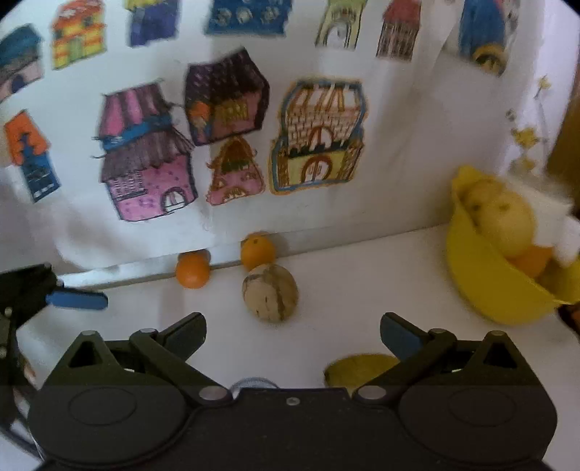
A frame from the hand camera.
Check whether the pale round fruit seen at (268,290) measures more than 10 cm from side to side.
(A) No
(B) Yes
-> (A)
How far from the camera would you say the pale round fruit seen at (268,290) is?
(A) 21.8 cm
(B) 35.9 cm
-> (A)
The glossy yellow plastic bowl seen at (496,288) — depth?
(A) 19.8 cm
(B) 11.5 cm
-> (A)
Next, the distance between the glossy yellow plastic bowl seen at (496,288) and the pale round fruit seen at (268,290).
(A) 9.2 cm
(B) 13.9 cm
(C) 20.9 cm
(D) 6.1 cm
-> (C)
